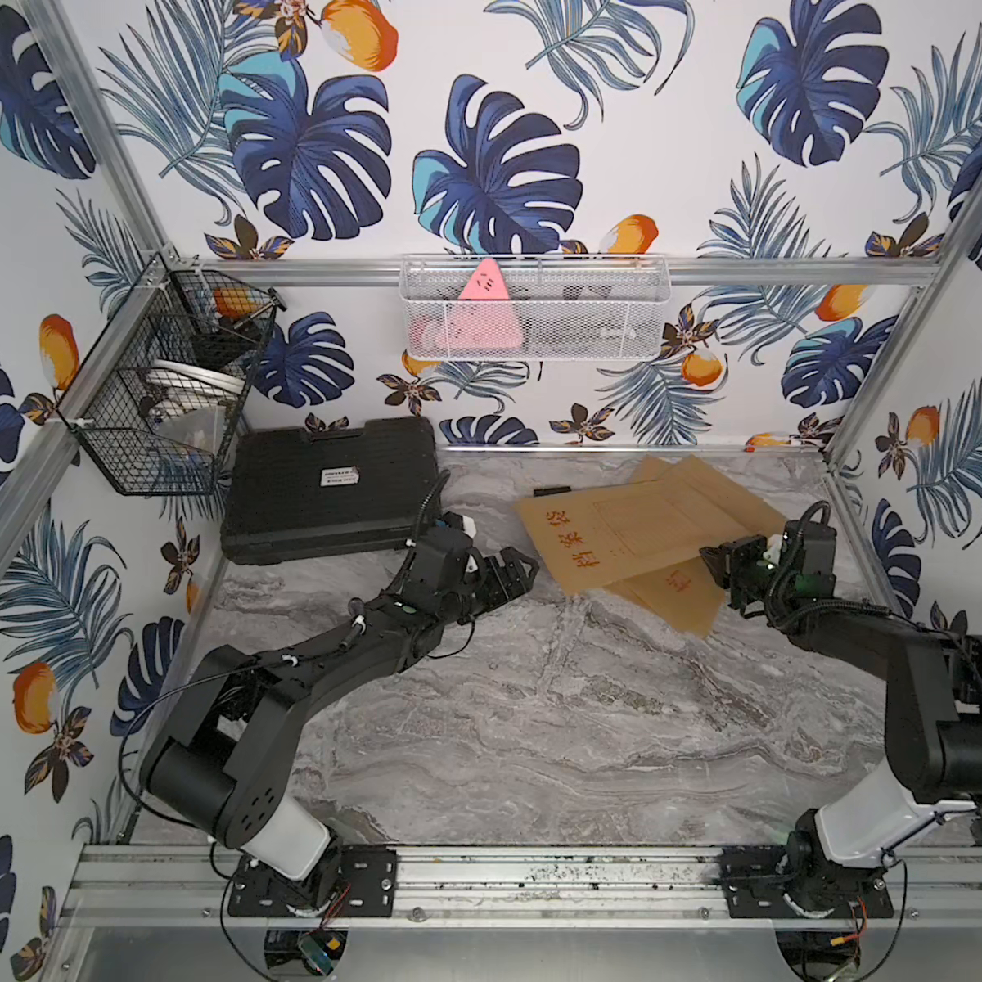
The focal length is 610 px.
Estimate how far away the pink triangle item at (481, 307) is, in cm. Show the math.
Edges: (481, 265), (481, 349)
Real size: about 12.0 cm
Size in the image = 349 - 265 = 84 px
Distance from the camera = focal length * real size / size in the image = 610 * 12.0 / 84 = 87.1 cm
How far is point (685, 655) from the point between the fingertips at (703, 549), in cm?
17.0
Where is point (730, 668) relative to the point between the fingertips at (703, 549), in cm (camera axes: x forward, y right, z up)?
-2.1, 3.6, -18.3
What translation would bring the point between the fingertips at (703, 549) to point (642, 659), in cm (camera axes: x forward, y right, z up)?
-0.8, -9.8, -17.3
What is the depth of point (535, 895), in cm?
75.7
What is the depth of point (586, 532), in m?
1.023
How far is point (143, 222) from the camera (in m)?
0.874
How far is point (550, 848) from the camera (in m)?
0.793
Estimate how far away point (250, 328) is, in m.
0.958
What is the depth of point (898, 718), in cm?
51.1
